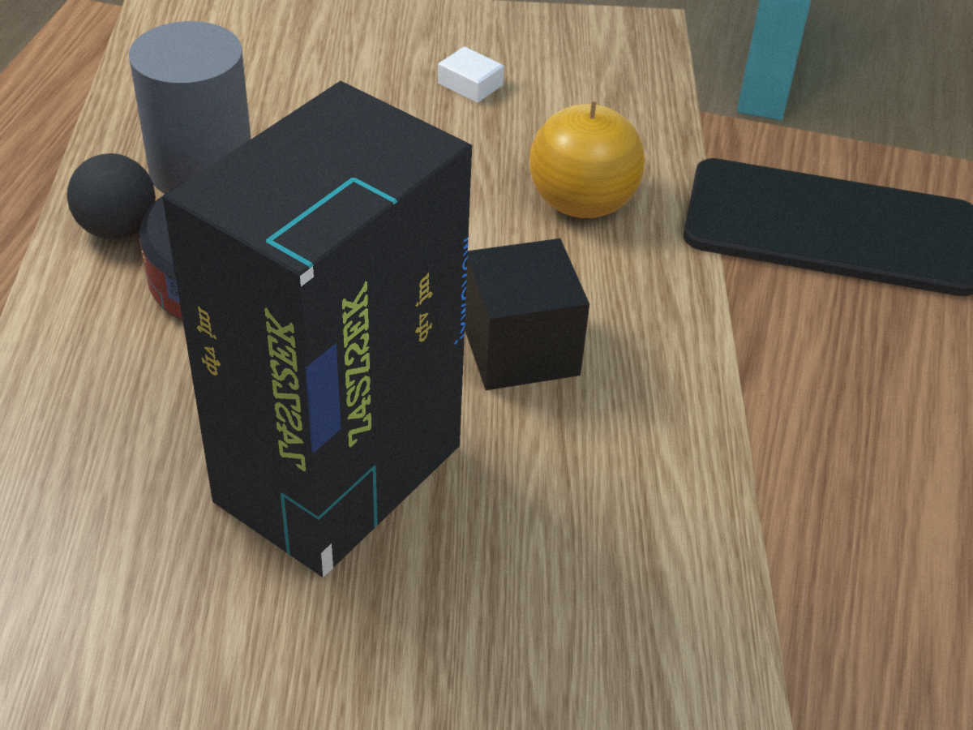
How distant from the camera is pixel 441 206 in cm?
49.0

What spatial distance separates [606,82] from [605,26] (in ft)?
0.202

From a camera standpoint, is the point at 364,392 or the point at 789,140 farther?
the point at 789,140

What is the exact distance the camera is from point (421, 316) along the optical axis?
0.516 meters

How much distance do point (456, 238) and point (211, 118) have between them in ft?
0.747

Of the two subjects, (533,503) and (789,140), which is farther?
(789,140)

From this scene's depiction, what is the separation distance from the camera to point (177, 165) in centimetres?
70.1

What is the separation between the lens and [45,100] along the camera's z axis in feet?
2.543

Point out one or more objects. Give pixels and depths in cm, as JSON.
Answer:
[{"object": "ball", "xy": [110, 195], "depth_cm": 66.2}]

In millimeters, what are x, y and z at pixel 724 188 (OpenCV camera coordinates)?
(127, -94, 729)

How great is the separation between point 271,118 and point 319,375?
33.5cm

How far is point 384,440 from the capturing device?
540 millimetres

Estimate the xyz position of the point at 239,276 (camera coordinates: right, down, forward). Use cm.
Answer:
(-8.3, -3.0, 45.8)

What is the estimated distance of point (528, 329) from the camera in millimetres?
608

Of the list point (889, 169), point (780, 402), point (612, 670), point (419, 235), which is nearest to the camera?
point (419, 235)

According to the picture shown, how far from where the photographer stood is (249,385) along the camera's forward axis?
498 millimetres

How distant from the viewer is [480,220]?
71.5 cm

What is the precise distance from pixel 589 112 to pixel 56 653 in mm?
365
